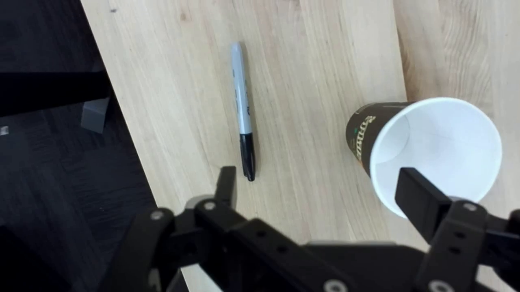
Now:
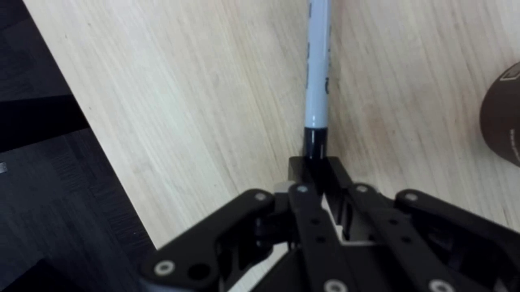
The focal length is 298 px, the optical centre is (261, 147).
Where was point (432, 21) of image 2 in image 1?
[323, 77]
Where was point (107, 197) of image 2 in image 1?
[78, 172]
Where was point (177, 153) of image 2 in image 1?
[173, 131]
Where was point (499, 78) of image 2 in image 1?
[355, 112]
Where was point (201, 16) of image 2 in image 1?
[198, 55]
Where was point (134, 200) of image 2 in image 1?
[141, 157]
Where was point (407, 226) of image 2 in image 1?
on the gripper
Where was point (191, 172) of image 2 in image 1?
[180, 144]
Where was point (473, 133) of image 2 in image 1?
[342, 140]
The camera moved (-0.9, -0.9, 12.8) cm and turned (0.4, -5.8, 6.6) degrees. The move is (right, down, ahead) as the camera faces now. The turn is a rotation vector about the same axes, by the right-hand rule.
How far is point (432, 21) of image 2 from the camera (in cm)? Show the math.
In image 1: (323, 77)
Lens distortion: small
Without the rotation = (323, 77) rotated by (-0.4, 5.8, -6.6) degrees = (346, 69)
Parallax in x = 346 − 432 = -86 px
Pixels from centre = 346 − 261 = 85 px
Depth = (focal length × move right − pixels from centre × move ahead) / parallax = (298 × (-0.9) − 85 × 12.8) / (-86) = (-268.2 − 1088) / (-86) = -1356.2 / (-86) = 15.8 cm
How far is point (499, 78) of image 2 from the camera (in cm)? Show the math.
In image 1: (355, 112)
Lens distortion: small
Without the rotation = (355, 112) rotated by (-0.4, 5.8, -6.6) degrees = (384, 100)
Parallax in x = 384 − 499 = -115 px
Pixels from centre = 384 − 261 = 123 px
Depth = (focal length × move right − pixels from centre × move ahead) / parallax = (298 × (-0.9) − 123 × 12.8) / (-115) = (-268.2 − 1574.4) / (-115) = -1842.6 / (-115) = 16.0 cm
